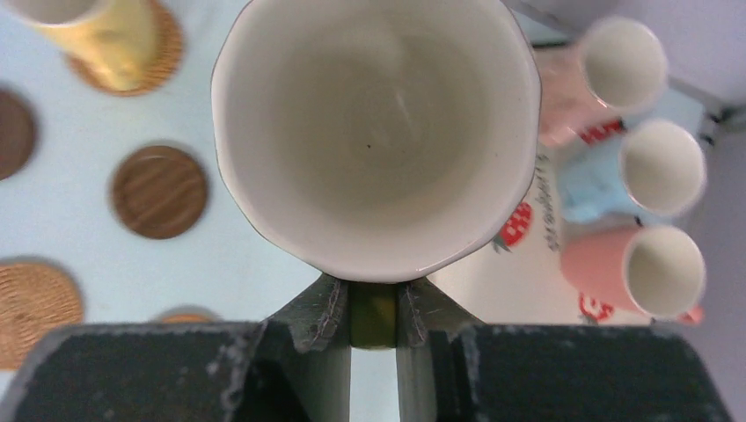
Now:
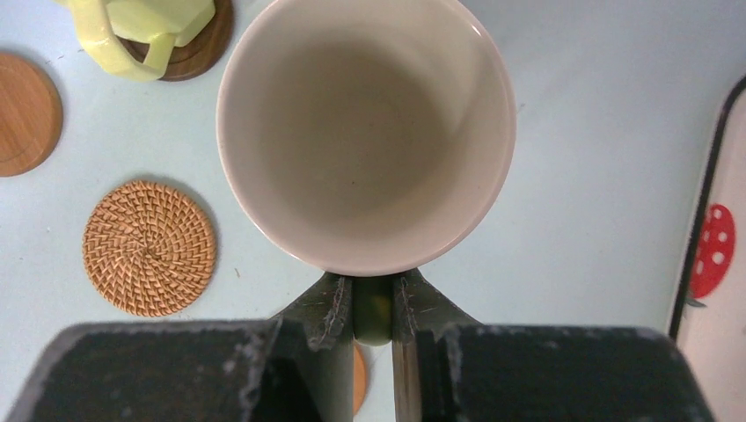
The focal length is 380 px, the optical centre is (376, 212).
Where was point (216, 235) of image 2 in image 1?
[77, 284]
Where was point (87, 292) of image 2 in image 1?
out of view
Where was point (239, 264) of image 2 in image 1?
[103, 299]
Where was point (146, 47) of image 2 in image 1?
out of view
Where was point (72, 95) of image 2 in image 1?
out of view
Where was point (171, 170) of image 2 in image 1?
[22, 249]
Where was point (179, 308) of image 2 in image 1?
hidden
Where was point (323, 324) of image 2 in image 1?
on the gripper
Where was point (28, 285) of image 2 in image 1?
out of view
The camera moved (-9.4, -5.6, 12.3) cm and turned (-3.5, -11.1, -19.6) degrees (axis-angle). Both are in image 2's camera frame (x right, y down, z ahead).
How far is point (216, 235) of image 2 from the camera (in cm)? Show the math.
In image 1: (77, 284)
Lens distortion: small
With the camera's turn undone = (77, 284) rotated by (3.5, 11.1, 19.6) degrees = (179, 173)
Shift in y = 173 - 235 = -62 px
Pixels from centre = 173 - 212 = -39 px
Depth = (focal length * move down - pixels from centre * move ahead) / shift = (380 * (-5.6) - (-39) * 12.3) / (-62) = (-2128 - (-479.7)) / (-62) = -1648.3 / (-62) = 26.6 cm
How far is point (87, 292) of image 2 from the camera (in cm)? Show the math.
In image 1: out of view, so can't triangulate
Depth by eye ~ 28.0 cm
